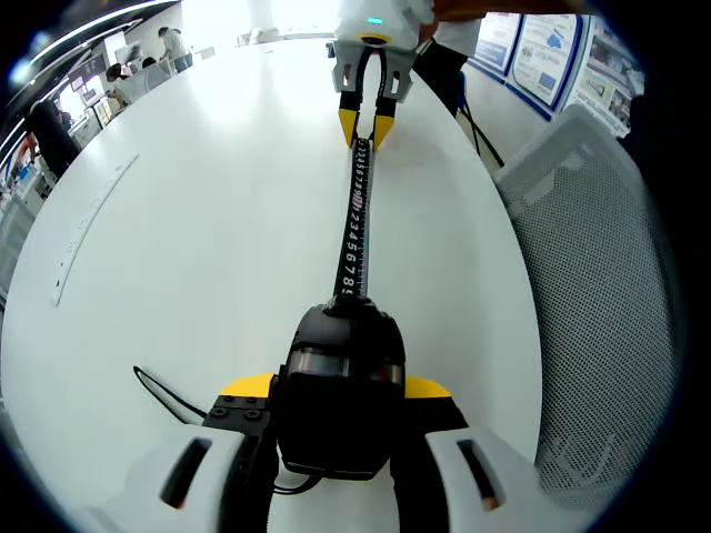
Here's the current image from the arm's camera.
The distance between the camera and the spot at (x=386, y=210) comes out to 20.7 cm.
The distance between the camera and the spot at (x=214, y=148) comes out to 24.7 cm.
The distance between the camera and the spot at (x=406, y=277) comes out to 17.7 cm.
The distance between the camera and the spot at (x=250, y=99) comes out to 33.3 cm.
